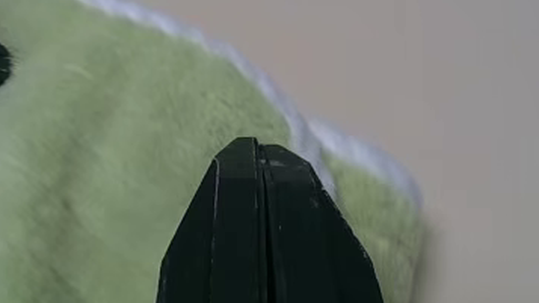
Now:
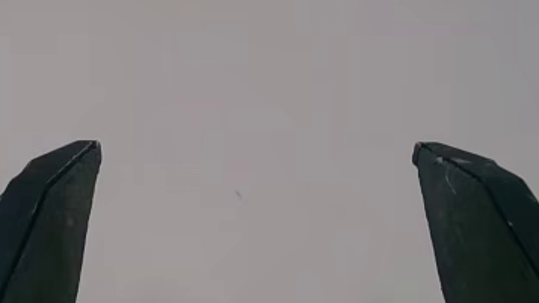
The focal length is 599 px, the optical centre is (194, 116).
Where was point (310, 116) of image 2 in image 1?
out of view
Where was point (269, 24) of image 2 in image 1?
out of view
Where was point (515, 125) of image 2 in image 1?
out of view
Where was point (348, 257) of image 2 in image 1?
out of view
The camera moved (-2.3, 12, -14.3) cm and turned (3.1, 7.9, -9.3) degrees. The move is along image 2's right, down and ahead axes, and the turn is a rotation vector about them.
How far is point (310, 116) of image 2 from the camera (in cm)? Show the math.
Match in image 1: out of view, so can't triangulate
Depth by eye ~ 26.1 cm
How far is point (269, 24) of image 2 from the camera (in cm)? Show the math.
Match in image 1: out of view, so can't triangulate
Depth by eye ~ 30.4 cm
